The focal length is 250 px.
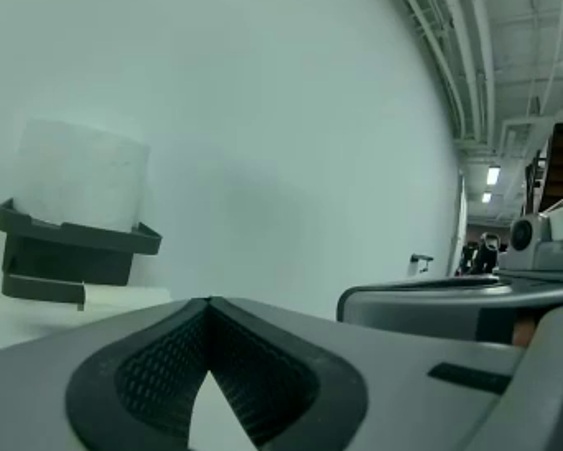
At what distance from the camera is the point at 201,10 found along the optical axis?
313 mm

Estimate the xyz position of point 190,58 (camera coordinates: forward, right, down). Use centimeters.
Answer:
(31.7, -13.0, -26.4)

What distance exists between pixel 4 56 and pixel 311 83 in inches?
24.03

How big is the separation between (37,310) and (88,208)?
0.178 meters

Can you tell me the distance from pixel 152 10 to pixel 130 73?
0.384ft

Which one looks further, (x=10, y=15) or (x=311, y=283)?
(x=311, y=283)

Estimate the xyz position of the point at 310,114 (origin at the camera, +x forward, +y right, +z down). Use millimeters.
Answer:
(570, 78, -259)

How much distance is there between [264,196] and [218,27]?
0.331m

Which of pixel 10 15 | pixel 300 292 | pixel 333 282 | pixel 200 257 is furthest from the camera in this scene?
pixel 333 282

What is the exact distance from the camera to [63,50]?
6.93 inches

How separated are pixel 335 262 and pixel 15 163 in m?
0.754

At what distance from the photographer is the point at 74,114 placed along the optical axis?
21.0cm

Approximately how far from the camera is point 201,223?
1.268ft

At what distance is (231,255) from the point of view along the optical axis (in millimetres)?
446

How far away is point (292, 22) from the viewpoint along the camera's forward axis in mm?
491

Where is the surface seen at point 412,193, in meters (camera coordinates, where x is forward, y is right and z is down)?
(1.347, 0.708, -0.152)

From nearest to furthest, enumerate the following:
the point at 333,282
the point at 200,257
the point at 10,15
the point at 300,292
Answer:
the point at 10,15, the point at 200,257, the point at 300,292, the point at 333,282

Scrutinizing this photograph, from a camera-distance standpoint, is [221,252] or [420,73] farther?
[420,73]

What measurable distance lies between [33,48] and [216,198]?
34.9 cm

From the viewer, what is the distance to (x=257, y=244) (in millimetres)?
493

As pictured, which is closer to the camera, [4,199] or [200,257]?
[4,199]

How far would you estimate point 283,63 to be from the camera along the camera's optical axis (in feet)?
1.581

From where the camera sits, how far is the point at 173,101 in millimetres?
311
